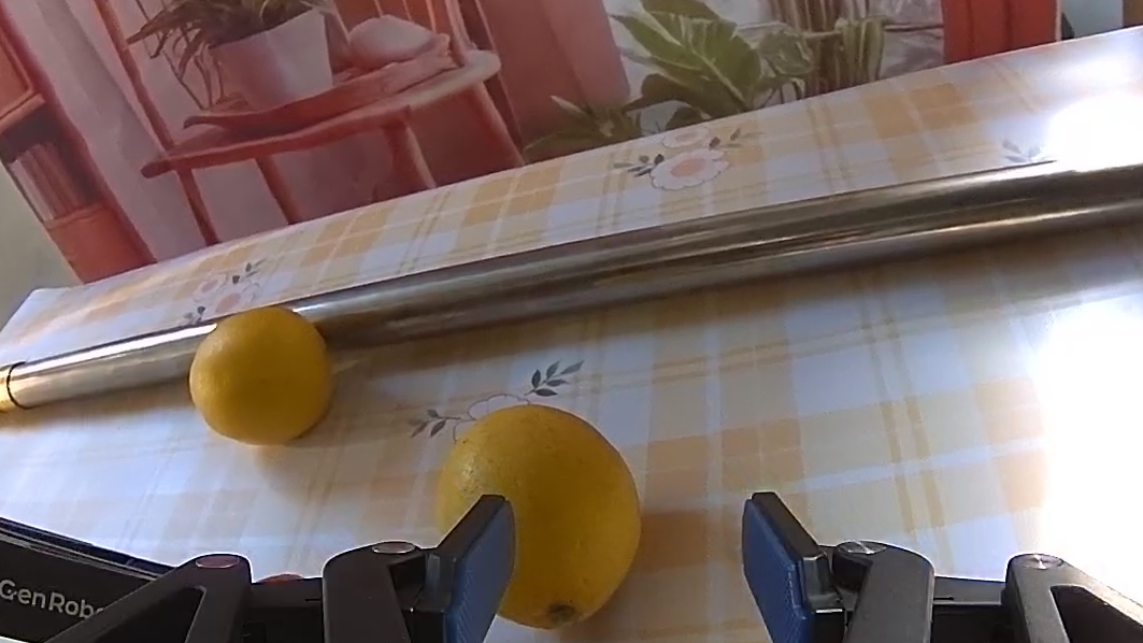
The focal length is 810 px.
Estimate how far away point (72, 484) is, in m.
0.341
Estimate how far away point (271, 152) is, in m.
0.794
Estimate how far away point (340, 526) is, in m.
0.273
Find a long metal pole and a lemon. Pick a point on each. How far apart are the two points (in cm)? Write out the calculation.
Long metal pole: pixel (1006, 204), depth ≈ 26.5 cm
Lemon: pixel (570, 490), depth ≈ 19.7 cm
Gap across the image ≈ 17.2 cm
Depth gap = 26.5 - 19.7 = 6.8 cm
Total distance = √(gap across the image² + depth gap²) = √(17.2² + 6.8²) = 18.5 cm
